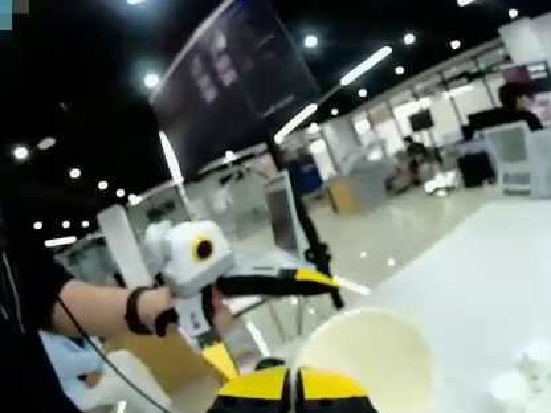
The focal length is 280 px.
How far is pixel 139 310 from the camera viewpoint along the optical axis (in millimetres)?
311

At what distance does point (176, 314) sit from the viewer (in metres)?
0.274

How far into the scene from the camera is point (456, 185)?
163.92 inches

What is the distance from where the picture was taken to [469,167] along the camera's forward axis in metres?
3.619

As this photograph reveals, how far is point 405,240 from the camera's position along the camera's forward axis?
313.3cm

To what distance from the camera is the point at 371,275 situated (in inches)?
103.90

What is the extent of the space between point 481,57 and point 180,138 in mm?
5963

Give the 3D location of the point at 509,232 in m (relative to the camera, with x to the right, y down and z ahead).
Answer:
(0.721, 0.052, 0.648)

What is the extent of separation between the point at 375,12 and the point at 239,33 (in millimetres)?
3557

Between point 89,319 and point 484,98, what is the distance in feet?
20.666

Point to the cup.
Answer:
(371, 355)

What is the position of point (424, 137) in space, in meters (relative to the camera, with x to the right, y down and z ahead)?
(2.976, -1.504, 5.037)

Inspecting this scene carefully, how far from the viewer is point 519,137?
4.498 ft

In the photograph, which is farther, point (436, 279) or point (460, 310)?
point (436, 279)

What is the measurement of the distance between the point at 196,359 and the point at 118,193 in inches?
195.78

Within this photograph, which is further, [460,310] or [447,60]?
[447,60]

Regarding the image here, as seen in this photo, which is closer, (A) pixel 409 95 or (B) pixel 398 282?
(B) pixel 398 282

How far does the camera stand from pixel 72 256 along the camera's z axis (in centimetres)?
543.6
